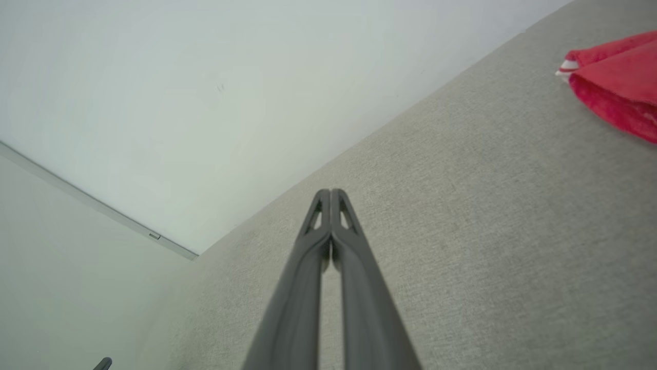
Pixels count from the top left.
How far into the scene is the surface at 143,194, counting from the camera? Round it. Along the camera's viewing axis, the surface at 143,194 is 33 in out.
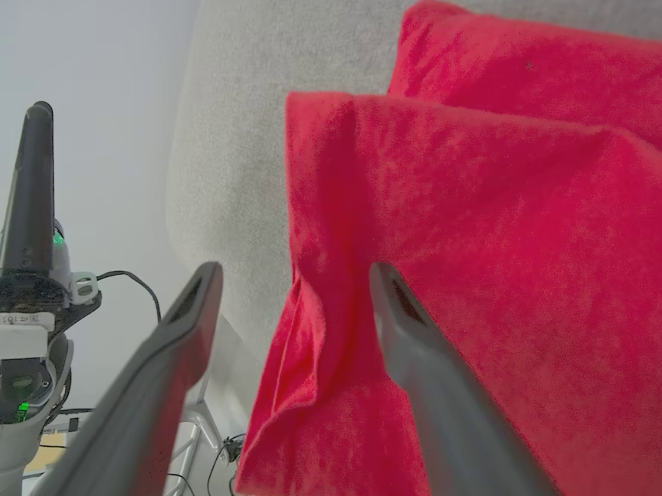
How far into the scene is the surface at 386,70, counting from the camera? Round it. Along the camera's viewing axis, the surface at 386,70 is 7 in out.
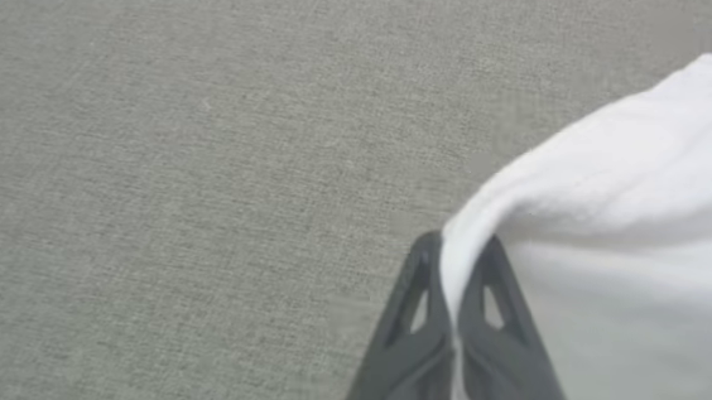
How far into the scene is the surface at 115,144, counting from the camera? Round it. Along the camera's viewing axis, the surface at 115,144 is 11 in out.
